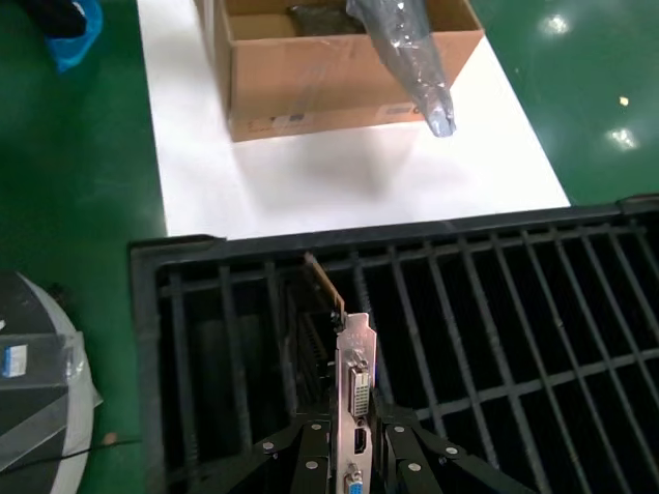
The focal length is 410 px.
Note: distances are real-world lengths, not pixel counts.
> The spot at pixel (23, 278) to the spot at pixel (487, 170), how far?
Approx. 895 mm.
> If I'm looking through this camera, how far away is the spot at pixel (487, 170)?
Approx. 626 mm.
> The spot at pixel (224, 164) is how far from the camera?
Approx. 534 mm.
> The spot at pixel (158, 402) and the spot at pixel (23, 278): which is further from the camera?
The spot at pixel (23, 278).
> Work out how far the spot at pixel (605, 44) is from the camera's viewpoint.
Approx. 2110 mm.
